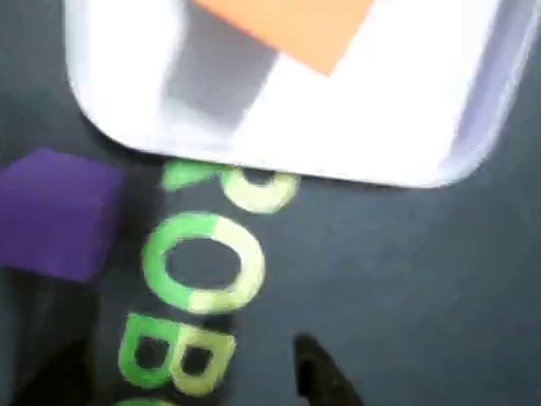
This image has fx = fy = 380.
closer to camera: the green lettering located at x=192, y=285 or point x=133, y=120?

point x=133, y=120

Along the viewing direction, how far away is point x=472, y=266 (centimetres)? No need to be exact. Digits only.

14

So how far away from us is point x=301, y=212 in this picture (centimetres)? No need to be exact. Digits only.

13

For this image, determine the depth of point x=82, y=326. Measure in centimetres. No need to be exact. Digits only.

15

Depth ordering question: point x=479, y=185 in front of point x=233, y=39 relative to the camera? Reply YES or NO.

NO

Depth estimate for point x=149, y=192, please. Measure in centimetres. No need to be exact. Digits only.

13

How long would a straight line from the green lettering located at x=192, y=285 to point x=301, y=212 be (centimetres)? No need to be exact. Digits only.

5

